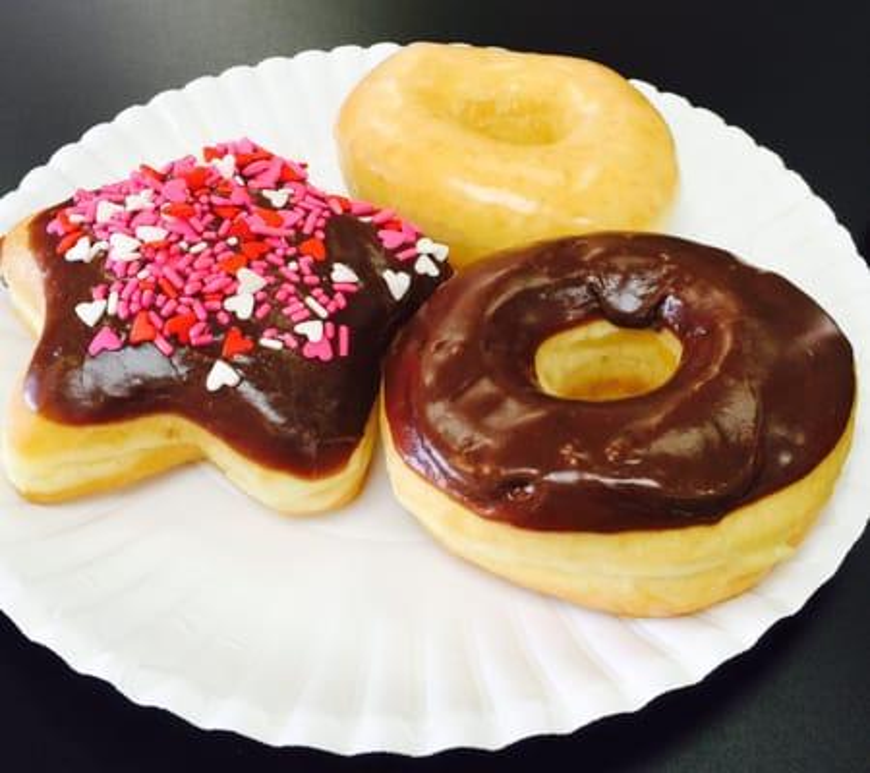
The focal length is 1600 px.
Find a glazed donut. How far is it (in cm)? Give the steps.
Location: (621, 420)
Endpoints: (381, 412), (849, 428)
Apparent span = sqrt((849 - 381)**2 + (428 - 412)**2) = 468 px
True span ~ 9.3 cm
Distance from the camera = focal length * true span / apparent span = 1600 * 9.3 / 468 = 31.8 cm
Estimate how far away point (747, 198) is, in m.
0.418
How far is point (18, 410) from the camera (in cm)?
33.8
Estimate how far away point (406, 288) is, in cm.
35.7
